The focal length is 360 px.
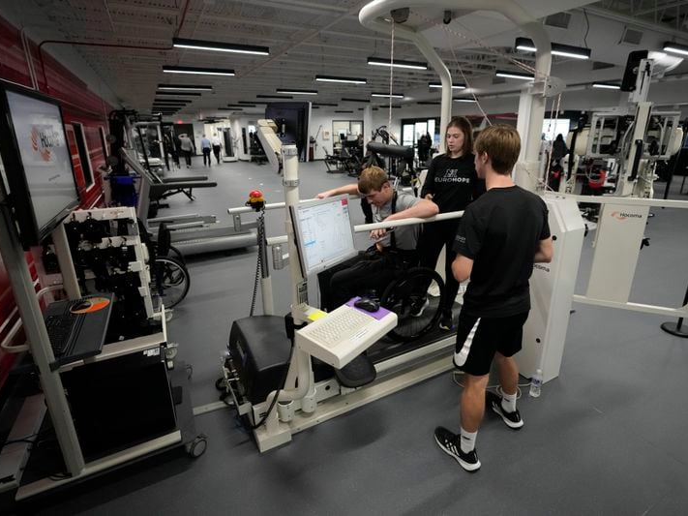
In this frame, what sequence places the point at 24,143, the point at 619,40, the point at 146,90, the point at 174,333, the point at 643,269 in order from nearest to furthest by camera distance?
the point at 24,143 < the point at 174,333 < the point at 643,269 < the point at 619,40 < the point at 146,90

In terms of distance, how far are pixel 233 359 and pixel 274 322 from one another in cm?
35

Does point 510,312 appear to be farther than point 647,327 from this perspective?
No

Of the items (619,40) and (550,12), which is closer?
(550,12)

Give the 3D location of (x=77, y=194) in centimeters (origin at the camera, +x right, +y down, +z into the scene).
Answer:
(-158, -38, 210)

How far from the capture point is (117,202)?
517 cm

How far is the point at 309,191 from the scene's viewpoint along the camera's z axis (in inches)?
391

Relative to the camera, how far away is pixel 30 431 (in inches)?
70.1

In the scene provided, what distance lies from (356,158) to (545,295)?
402 inches

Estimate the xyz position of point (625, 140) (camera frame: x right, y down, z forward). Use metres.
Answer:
(4.15, -1.73, 5.48)

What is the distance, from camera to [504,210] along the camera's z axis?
150cm

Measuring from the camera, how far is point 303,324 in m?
1.56

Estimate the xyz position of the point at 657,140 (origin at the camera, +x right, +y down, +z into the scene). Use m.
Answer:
(5.30, -1.98, 6.30)

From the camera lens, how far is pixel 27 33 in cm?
340

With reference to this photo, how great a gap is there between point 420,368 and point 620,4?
8.63 metres

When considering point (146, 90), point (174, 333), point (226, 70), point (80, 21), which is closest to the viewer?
point (174, 333)

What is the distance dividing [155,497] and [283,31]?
738 centimetres

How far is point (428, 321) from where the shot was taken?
111 inches

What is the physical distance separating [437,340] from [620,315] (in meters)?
1.97

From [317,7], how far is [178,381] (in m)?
5.33

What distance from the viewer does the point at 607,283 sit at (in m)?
2.69

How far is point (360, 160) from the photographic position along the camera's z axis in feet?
31.3

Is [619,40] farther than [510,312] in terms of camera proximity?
Yes
